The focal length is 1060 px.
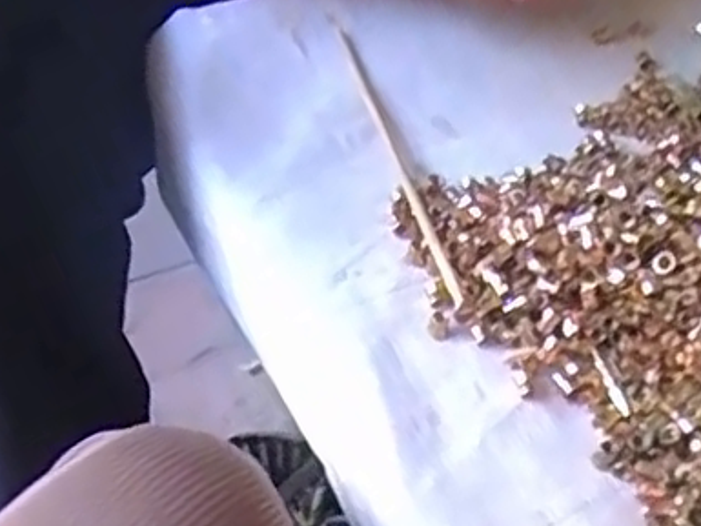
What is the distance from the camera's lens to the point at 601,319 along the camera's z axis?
467mm

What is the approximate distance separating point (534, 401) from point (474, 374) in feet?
0.09

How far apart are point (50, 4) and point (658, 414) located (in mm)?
361

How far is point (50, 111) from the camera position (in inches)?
22.76

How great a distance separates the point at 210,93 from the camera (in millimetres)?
575

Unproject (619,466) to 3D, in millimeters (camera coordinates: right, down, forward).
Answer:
(110, 84, 432)

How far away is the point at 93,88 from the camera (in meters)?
0.59

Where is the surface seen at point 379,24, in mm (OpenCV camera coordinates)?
(17, -139, 618)

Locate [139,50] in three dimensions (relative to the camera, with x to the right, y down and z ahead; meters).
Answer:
(-0.118, -0.119, 0.591)

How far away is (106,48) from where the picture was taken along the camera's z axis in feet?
1.90

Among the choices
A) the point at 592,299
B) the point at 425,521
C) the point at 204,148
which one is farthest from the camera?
the point at 204,148

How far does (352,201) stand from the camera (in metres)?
0.52

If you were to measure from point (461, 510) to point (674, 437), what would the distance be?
94 mm

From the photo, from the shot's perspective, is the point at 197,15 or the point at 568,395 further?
the point at 197,15

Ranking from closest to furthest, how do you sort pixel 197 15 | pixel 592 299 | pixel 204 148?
1. pixel 592 299
2. pixel 204 148
3. pixel 197 15

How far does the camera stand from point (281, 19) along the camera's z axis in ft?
2.02

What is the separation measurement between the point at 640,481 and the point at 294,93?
10.88 inches

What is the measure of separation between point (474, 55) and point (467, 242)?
14.8 centimetres

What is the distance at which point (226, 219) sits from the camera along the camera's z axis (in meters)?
0.52

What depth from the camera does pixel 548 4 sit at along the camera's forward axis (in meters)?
0.60

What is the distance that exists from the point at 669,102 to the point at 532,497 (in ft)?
0.87

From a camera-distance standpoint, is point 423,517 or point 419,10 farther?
point 419,10

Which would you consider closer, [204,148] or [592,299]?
[592,299]
